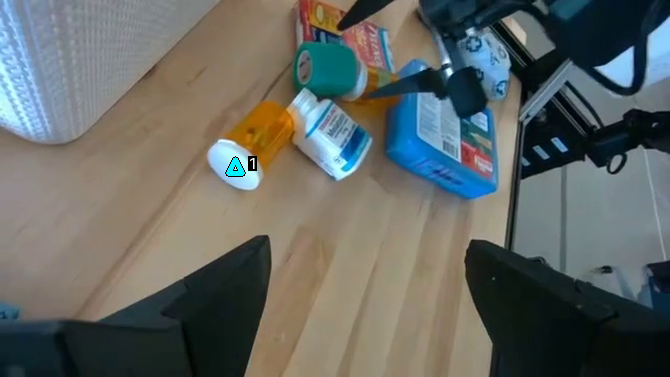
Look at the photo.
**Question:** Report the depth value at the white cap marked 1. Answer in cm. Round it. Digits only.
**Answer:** 26

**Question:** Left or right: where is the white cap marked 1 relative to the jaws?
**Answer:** left

